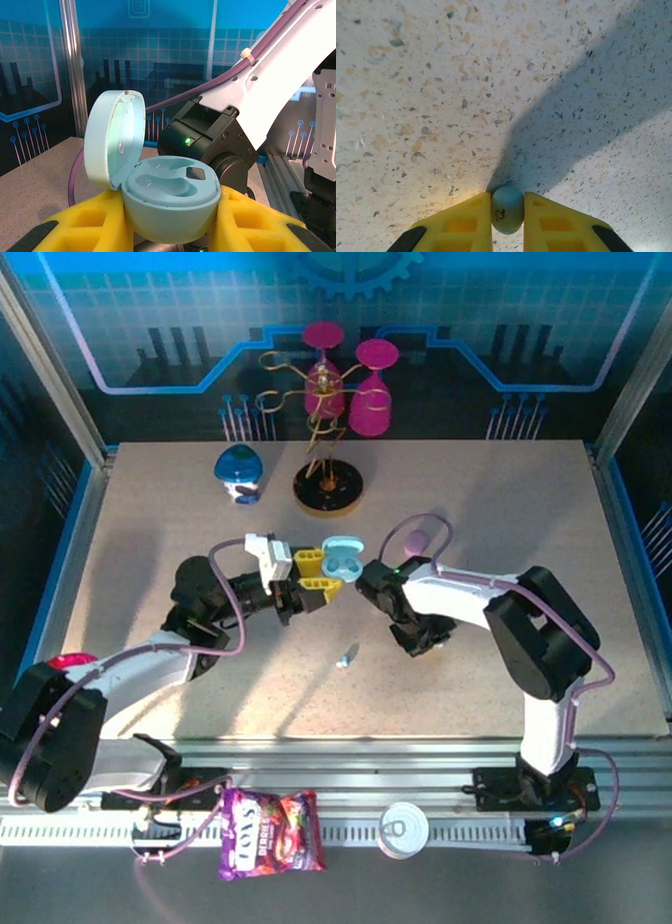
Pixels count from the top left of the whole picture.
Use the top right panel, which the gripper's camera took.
- What's the range from the camera to the speckled tabletop near (441, 79)?
Options: 6.4 cm | 3.8 cm
- 6.4 cm
- What is the depth value of the pale blue bud near (507, 211)?
Options: 8.2 cm | 17.2 cm
- 8.2 cm
- distance camera the surface at (628, 67)
Options: 5.9 cm | 9.3 cm
- 9.3 cm
- What depth would a depth sensor at the camera report for the surface at (641, 107)?
Options: 10.9 cm | 5.5 cm
- 10.9 cm
- What's the distance from my viewpoint to the surface at (576, 47)?
Options: 65.5 cm | 32.2 cm | 7.8 cm | 15.8 cm
- 7.8 cm
- Compute the depth of the surface at (476, 201) in camera coordinates.
Options: 17.2 cm | 8.2 cm
- 8.2 cm
- The surface at (399, 217) — depth?
Options: 16.9 cm | 7.9 cm
- 7.9 cm
